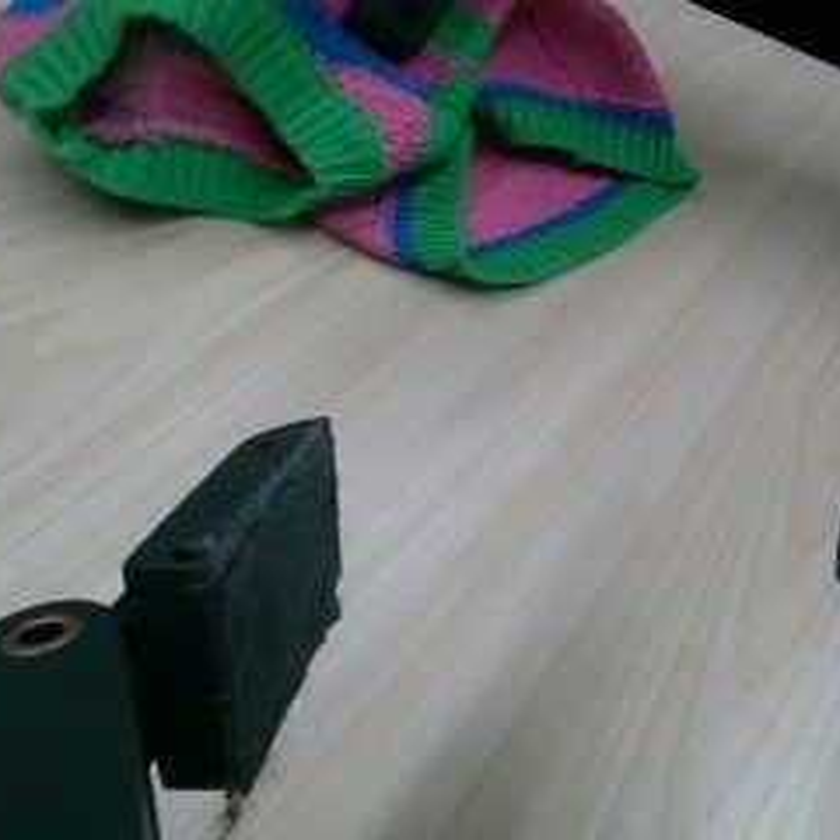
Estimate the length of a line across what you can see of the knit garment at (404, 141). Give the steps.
Actual size ≈ 20.6 cm
Opposite edges: (40, 141), (673, 141)
Size in the image = 673 - 40 = 633 px
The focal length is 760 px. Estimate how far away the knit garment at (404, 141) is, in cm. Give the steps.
Depth = focal length · actual size / size in the image = 760 · 20.6 / 633 = 24.7 cm
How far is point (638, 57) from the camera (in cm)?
27.2
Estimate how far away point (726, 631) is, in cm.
17.5
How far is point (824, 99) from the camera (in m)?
0.40
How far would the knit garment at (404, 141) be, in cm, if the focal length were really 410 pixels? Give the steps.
Depth = focal length · actual size / size in the image = 410 · 20.6 / 633 = 13.3 cm
